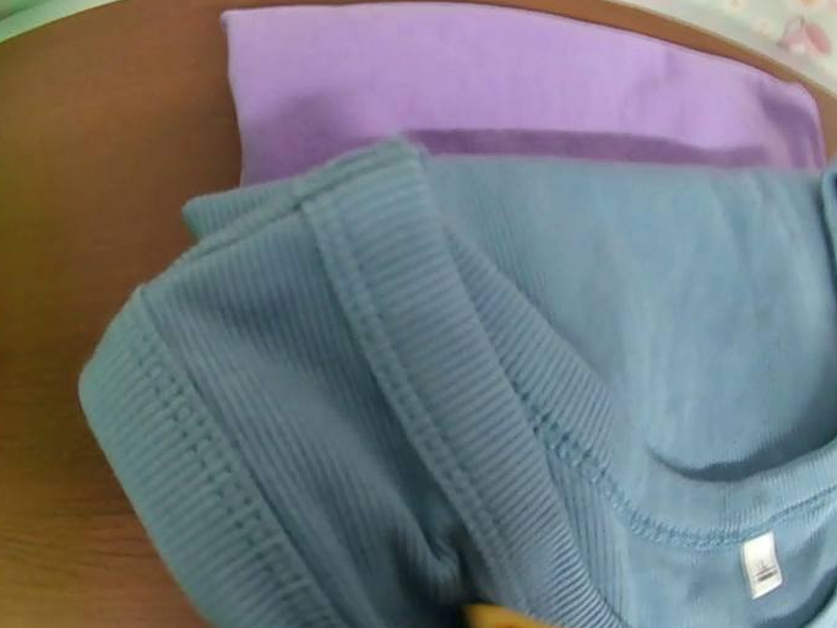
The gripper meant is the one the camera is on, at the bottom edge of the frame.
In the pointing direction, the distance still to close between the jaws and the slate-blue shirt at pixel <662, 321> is 5 centimetres.
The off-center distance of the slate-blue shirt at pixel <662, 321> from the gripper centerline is 6 centimetres to the right.
